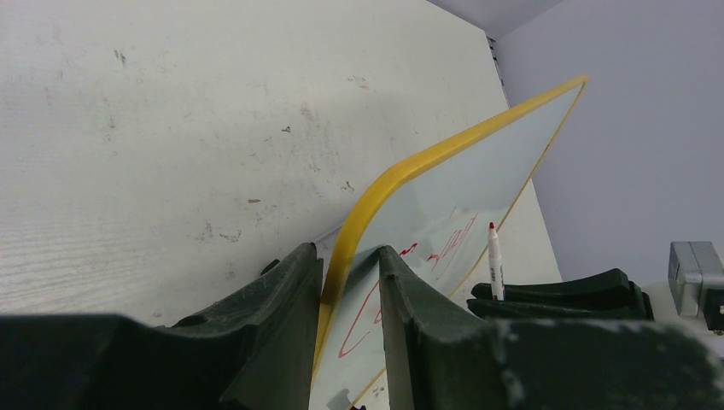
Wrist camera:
the whiteboard @ (426,209) or the white marker @ (499,284) closer to end-of-arm tool: The whiteboard
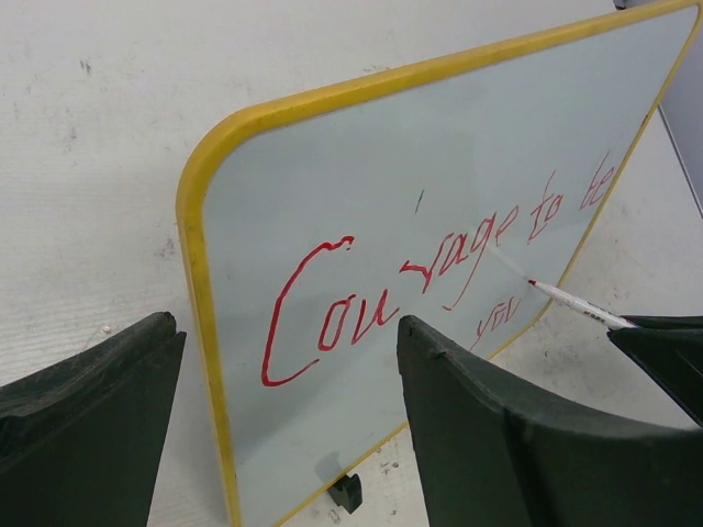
the marker @ (573,302) or the whiteboard @ (387,191) closer to end-of-arm tool: The whiteboard
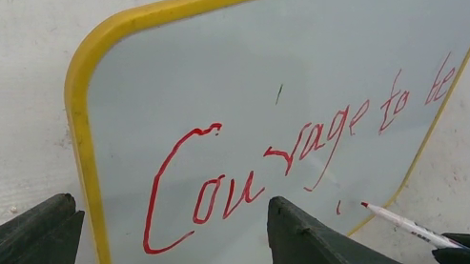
the whiteboard @ (258,89) or the marker @ (401,222) closer to end-of-arm tool: The whiteboard
